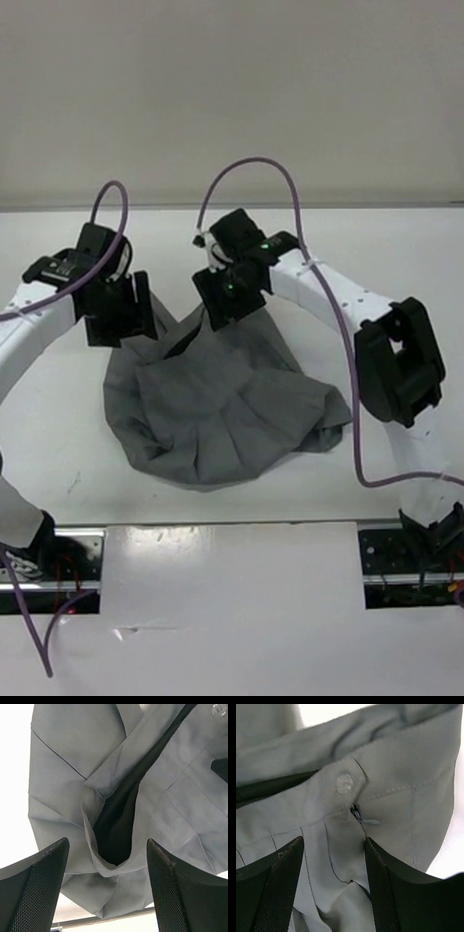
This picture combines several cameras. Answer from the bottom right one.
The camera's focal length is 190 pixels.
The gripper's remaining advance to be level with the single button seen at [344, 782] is 1.2 inches.
